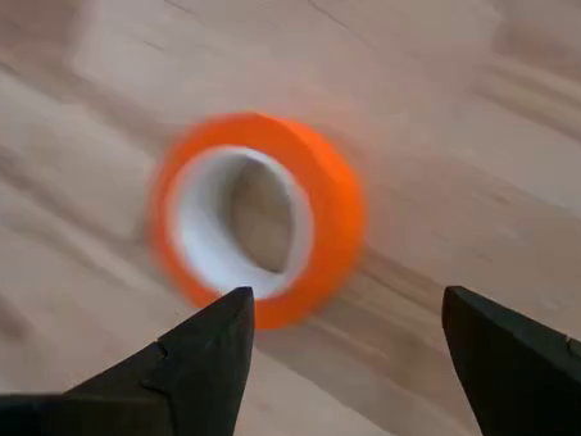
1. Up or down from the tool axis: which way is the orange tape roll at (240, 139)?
up
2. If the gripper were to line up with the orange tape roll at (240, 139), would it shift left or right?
left
